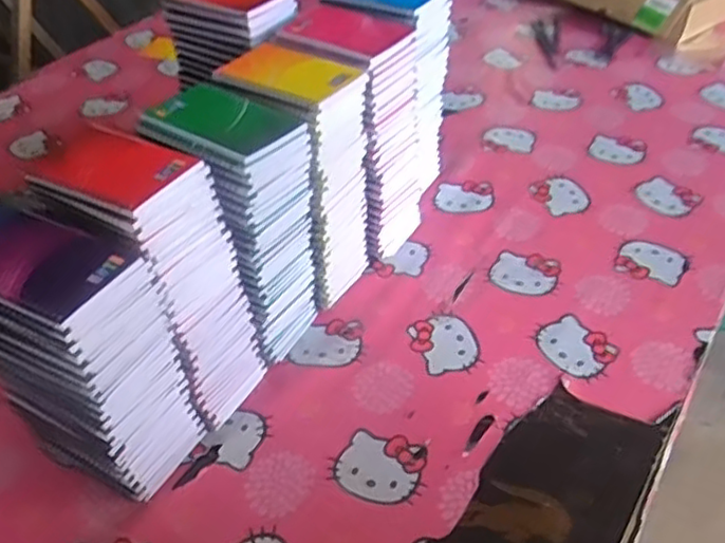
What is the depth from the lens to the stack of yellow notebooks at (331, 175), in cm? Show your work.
Opposite edges: (258, 45), (363, 271)
Actual span across the line of sight ≈ 27.7 cm
Apparent span = √((363 - 258)² + (271 - 45)²) = 249 px
Focal length ≈ 710 px
Depth = focal length × actual span / apparent span = 710 × 27.7 / 249 = 79.0 cm
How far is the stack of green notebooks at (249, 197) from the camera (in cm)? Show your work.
Opposite edges: (180, 91), (311, 324)
Actual span across the line of sight ≈ 26.9 cm
Apparent span = √((311 - 180)² + (324 - 91)²) = 267 px
Depth = focal length × actual span / apparent span = 710 × 26.9 / 267 = 71.5 cm
